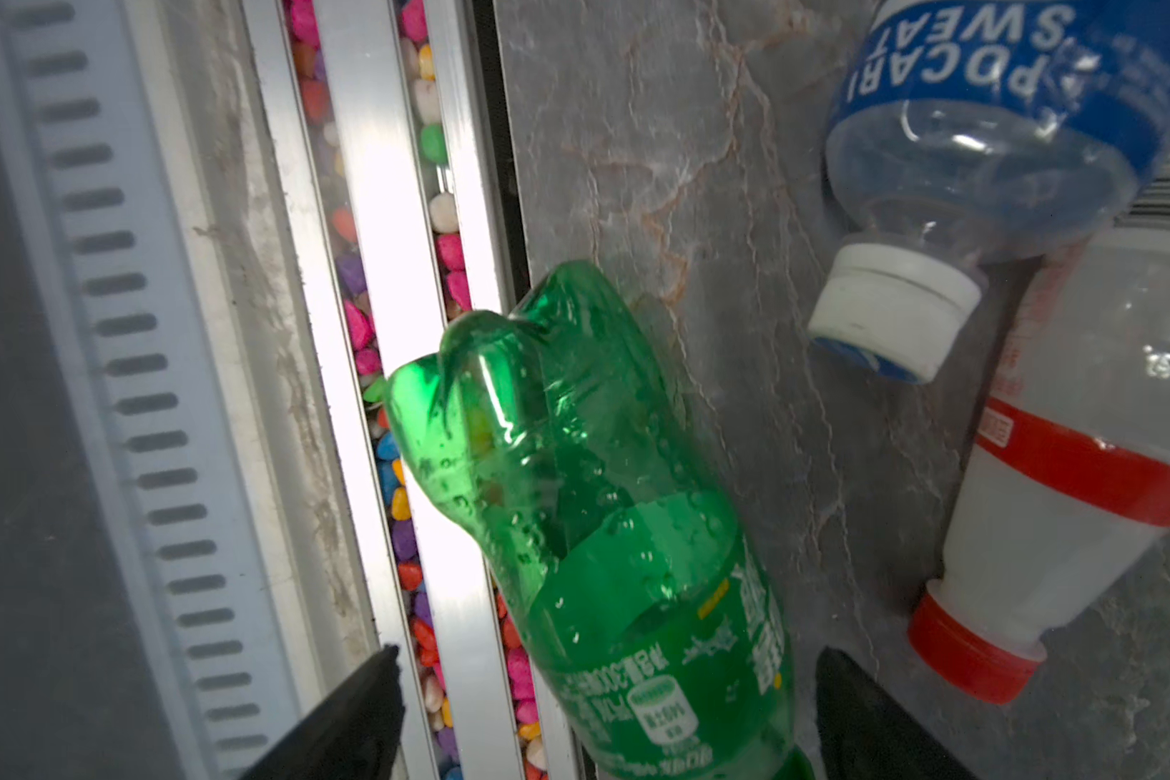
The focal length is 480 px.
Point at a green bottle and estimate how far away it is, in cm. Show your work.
Position in the image: (582, 511)
Edges: (526, 648), (742, 530)
Apparent size = √((742 − 526)² + (648 − 530)²) = 246 px
True size ≈ 5.3 cm
Distance = focal length × true size / apparent size = 480 × 5.3 / 246 = 10.3 cm
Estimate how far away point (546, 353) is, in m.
0.10
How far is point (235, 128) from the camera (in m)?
0.13
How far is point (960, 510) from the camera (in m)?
0.14
